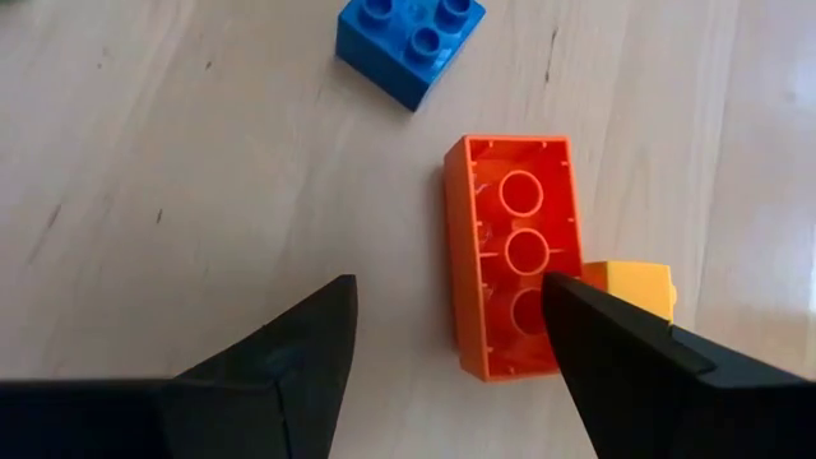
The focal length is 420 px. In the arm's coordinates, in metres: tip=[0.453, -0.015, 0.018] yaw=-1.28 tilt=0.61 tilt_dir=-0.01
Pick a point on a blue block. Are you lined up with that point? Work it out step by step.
Blue block: at (411, 38)
Where the gripper would land if it went straight down: (431, 302)
Gap right in the image ≈ -0.012 m
Gap up in the image ≈ 0.068 m
Image right, in the arm's axes = (cos(yaw), sin(yaw)) = (cos(-1.28), sin(-1.28)) = (0.287, -0.958)
Image up, in the arm's axes = (-sin(yaw), cos(yaw)) = (0.958, 0.287)
Move = gap right × image right + gap up × image up = -0.012 × (0.287, -0.958) + 0.068 × (0.958, 0.287) = (0.062, 0.031) m
New position = tip + move = (0.453, -0.015) + (0.062, 0.031) = (0.515, 0.016) m
Distance to move = √(0.062² + 0.031²) = 0.069 m
Lined up (within 0.02 m)? 0.069 ≥ 0.02, so no
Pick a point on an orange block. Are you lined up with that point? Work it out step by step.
Orange block: at (517, 255)
Where the gripper would land if it went straight down: (431, 302)
Gap right in the image ≈ 0.019 m
Gap up in the image ≈ 0.011 m
Image right, in the arm's axes = (cos(yaw), sin(yaw)) = (cos(-1.28), sin(-1.28)) = (0.287, -0.958)
Image up, in the arm's axes = (-sin(yaw), cos(yaw)) = (0.958, 0.287)
Move = gap right × image right + gap up × image up = 0.019 × (0.287, -0.958) + 0.011 × (0.958, 0.287) = (0.016, -0.015) m
New position = tip + move = (0.453, -0.015) + (0.016, -0.015) = (0.469, -0.030) m
Distance to move = √(0.016² + (-0.015)²) = 0.022 m
Lined up (within 0.02 m)? 0.022 ≥ 0.02, so no
